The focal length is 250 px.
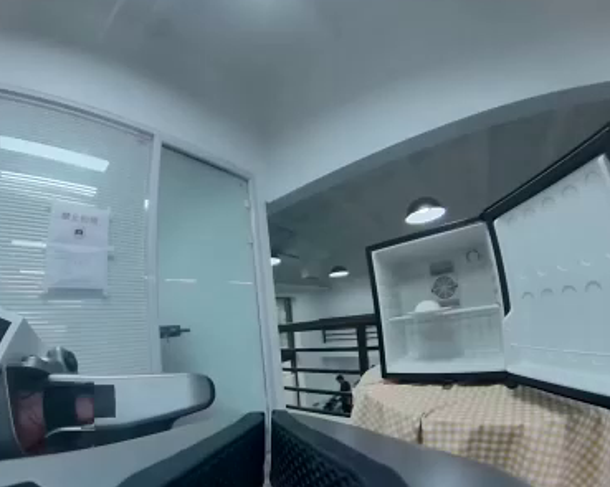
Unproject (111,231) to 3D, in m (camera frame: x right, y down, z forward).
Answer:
(-1.050, -0.104, 1.145)

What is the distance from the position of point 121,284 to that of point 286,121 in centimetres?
215.9

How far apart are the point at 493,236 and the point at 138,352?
5.121ft

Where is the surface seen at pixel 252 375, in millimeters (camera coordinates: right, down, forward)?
(-377, 976, 1649)

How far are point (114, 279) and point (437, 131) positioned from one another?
7.303 feet

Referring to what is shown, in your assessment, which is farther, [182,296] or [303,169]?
[303,169]

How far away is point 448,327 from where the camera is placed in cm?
83.9

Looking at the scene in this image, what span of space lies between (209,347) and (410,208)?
289.3 cm

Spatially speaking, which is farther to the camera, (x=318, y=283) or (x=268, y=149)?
(x=318, y=283)

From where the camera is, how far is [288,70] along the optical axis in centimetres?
229.3

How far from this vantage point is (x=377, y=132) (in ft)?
6.208

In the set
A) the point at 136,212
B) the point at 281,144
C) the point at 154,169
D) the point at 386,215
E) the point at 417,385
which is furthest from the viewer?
the point at 386,215

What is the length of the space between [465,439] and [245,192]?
216.7cm

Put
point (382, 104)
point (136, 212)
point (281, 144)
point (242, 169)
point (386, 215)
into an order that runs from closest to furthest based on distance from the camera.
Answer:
point (136, 212) → point (382, 104) → point (242, 169) → point (281, 144) → point (386, 215)

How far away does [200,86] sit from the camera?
6.900 feet

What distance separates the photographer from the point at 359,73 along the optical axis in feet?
6.975

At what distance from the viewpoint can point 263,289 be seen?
6.544 ft

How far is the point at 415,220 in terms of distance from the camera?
3165 millimetres

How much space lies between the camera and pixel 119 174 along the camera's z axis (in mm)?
1277

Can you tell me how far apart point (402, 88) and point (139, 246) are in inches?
86.65

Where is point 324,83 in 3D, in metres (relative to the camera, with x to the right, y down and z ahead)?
(0.224, -1.564, 2.335)

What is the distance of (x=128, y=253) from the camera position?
3.899ft

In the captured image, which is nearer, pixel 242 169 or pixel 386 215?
pixel 242 169
